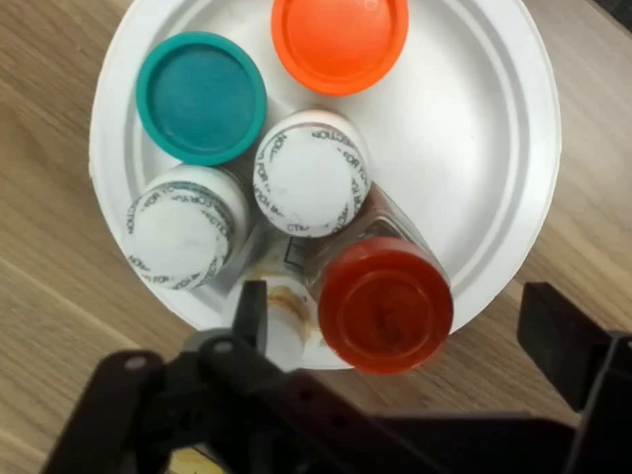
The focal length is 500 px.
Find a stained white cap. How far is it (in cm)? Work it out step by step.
Pixel: (313, 178)
Opposite edges: (312, 110), (312, 236)
Size in pixels = 236 - 110 = 126 px
True size ≈ 4.5 cm
Depth = focal length × true size / size in pixels = 500 × 4.5 / 126 = 17.9 cm
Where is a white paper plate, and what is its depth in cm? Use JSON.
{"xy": [455, 118], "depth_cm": 24.1}
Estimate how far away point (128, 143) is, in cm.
24.3
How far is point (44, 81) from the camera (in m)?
0.25
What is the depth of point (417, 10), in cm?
22.4
